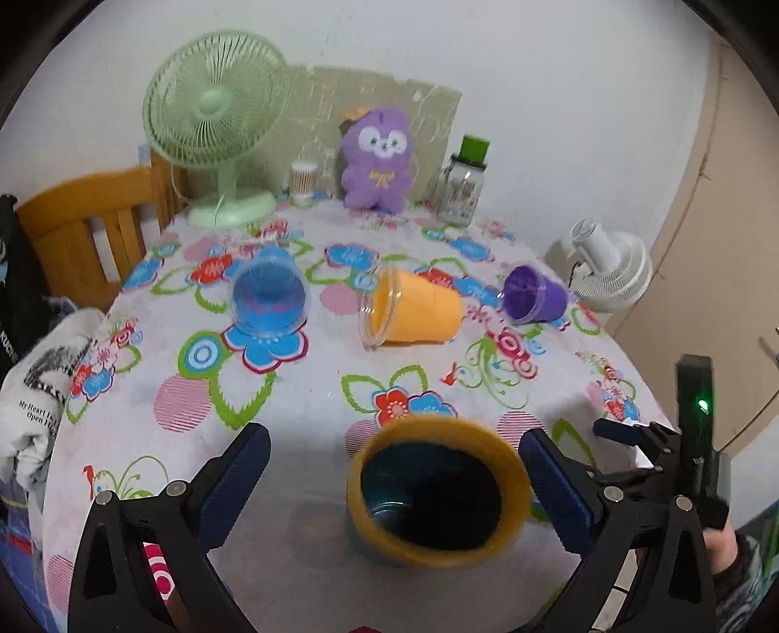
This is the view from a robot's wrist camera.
**Switching sharp focus from the orange cup @ (407,308) to the white fan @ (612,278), should the focus distance move farther or nearer?**
farther

**In the camera image, which way should you not move to go from the orange cup @ (407,308) toward the white fan, right or left?**
left

**If you scanned the image starting at its left edge, which would you reach last, the orange cup @ (407,308) or the white fan?**
the white fan

**Suppose a lens blur is added that grows stronger with distance from the camera. Which of the orange cup @ (407,308) or the white fan would be more blurred?**
the white fan

